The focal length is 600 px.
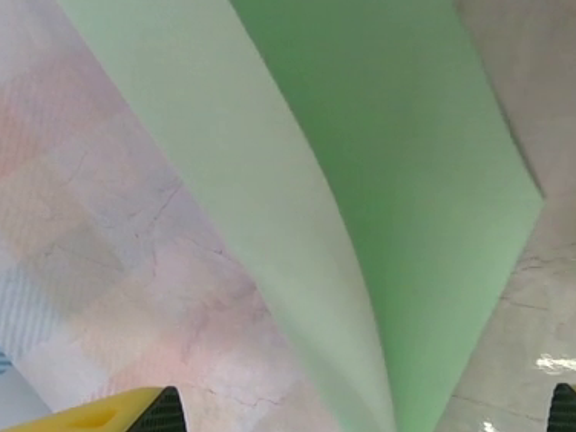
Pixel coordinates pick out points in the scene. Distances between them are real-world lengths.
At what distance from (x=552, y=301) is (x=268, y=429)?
0.568ft

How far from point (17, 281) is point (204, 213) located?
0.863ft

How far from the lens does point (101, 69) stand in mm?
173

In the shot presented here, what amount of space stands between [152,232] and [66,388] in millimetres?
354

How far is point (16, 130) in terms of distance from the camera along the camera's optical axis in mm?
245

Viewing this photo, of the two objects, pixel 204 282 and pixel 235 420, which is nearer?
pixel 204 282

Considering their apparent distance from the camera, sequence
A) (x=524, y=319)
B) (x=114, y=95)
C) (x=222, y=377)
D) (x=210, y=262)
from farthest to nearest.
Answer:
(x=222, y=377), (x=210, y=262), (x=114, y=95), (x=524, y=319)

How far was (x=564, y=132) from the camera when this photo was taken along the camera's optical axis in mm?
89

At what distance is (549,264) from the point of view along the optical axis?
106 mm

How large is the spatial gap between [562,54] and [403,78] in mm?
24

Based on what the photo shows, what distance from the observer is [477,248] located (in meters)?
0.107

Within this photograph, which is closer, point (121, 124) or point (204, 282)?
point (121, 124)

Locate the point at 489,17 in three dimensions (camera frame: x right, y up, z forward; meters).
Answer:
(0.030, 0.030, 0.086)

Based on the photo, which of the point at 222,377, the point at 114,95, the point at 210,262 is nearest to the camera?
the point at 114,95

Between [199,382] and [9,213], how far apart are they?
0.430 ft

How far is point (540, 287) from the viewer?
0.111m

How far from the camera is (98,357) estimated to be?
0.378 metres

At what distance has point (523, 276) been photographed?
11.2 centimetres

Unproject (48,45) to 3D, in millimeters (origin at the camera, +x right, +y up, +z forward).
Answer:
(-71, 51, 185)

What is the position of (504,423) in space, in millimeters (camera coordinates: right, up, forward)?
(53, -51, 145)

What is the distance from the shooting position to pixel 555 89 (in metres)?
0.086

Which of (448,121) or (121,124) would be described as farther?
(121,124)

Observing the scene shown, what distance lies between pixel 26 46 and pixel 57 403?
18.66 inches
